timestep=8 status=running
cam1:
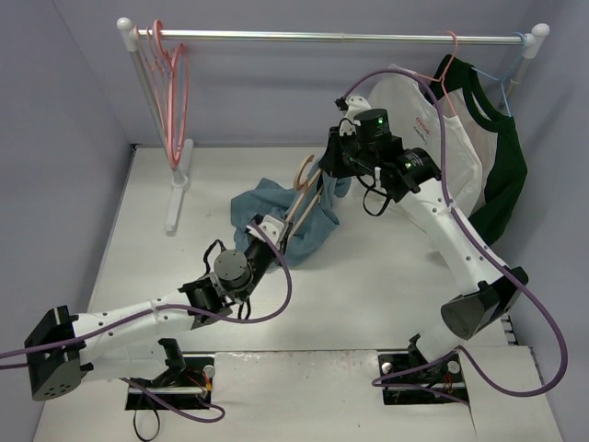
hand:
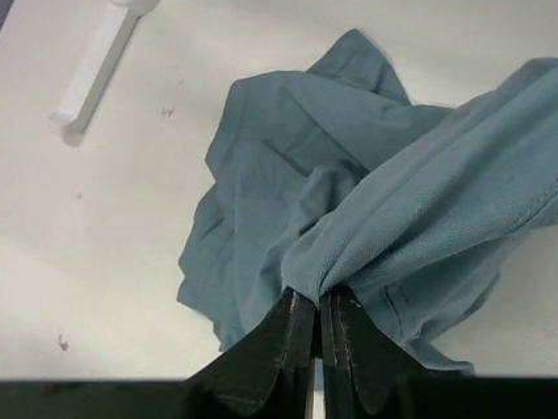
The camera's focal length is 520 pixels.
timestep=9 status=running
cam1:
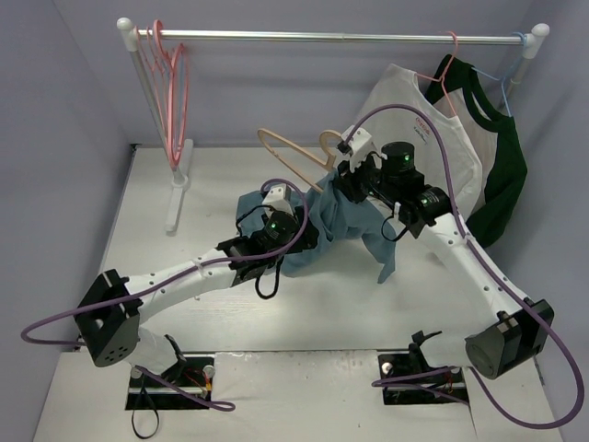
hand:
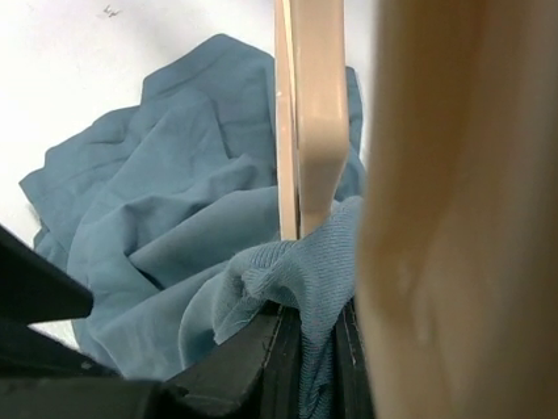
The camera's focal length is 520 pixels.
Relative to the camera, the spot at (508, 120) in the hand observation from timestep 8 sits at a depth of 6.0 inches.
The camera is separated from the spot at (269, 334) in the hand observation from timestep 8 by 4.0 inches.
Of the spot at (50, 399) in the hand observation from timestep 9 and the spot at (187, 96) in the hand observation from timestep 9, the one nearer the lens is the spot at (50, 399) in the hand observation from timestep 9.
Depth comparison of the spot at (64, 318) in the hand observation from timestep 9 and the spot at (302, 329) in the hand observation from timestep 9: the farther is the spot at (64, 318) in the hand observation from timestep 9.
